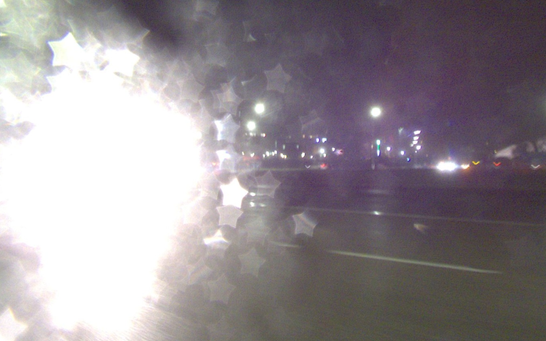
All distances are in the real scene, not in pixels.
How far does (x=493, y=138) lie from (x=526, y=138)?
60546 mm

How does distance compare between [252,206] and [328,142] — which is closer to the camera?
[252,206]

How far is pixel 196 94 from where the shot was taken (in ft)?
84.5

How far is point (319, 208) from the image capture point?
11.5 m

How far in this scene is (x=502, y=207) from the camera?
11.5 metres

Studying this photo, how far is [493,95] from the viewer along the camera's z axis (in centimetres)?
2920

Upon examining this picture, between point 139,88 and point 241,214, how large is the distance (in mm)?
17173

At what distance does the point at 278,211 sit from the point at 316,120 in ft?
227

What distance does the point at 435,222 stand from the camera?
8926 millimetres

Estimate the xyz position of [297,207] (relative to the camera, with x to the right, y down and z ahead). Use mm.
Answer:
(713, 1044, 11764)

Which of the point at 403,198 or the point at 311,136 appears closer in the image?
the point at 403,198

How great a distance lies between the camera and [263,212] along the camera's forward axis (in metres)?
10.8

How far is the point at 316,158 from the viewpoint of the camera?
79.4 metres

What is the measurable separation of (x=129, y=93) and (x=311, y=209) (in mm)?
17820

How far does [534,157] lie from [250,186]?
75777 mm

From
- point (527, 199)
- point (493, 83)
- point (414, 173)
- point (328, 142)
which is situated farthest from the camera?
point (328, 142)

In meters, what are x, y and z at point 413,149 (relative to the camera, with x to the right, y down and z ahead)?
(26.91, -3.98, 79.26)

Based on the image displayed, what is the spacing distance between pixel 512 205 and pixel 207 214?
8598 millimetres

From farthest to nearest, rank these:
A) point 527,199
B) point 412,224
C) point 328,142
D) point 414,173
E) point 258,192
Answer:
point 328,142 > point 414,173 > point 258,192 > point 527,199 > point 412,224

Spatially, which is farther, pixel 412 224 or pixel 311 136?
pixel 311 136

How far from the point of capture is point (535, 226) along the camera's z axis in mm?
8231

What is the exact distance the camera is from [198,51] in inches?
94.4

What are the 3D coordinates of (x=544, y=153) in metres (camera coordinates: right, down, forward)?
(50.26, -3.12, 77.69)
